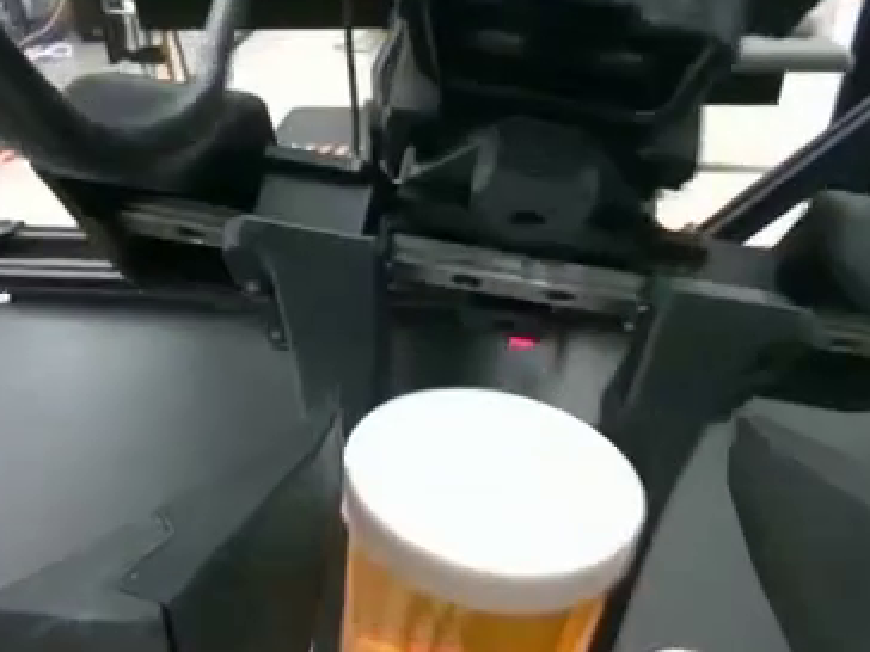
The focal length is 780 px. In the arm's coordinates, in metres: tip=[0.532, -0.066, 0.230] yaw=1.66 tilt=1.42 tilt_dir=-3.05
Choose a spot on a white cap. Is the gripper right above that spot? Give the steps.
White cap: at (493, 486)
Where the gripper would land: (539, 478)
Gap right in the picture ≈ -0.006 m
Gap up in the picture ≈ -0.002 m
Picture right, in the arm's axes = (cos(yaw), sin(yaw)) = (cos(1.66), sin(1.66)) = (-0.089, 0.996)
Picture up, in the arm's axes = (-sin(yaw), cos(yaw)) = (-0.996, -0.089)
Move = gap right × picture right + gap up × picture up = -0.006 × (-0.089, 0.996) + (-0.002) × (-0.996, -0.089) = (0.003, -0.006) m
Goal = tip + move = (0.532, -0.066) + (0.003, -0.006) = (0.535, -0.072) m
Length of the move = √(0.003² + (-0.006)²) = 0.007 m
Lined up (within 0.02 m)? 0.007 < 0.02, so yes
